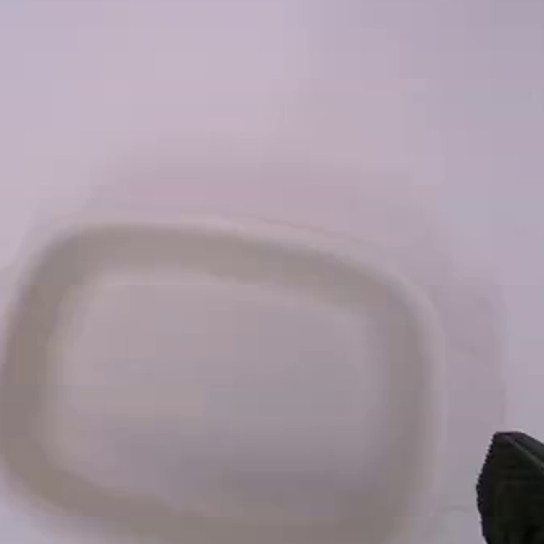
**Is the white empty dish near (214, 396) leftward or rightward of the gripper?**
Right

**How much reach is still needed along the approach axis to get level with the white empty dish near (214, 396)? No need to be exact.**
About 16 cm

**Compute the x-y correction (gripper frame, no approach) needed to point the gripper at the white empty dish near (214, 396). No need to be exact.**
Right by 1 cm; down by 12 cm

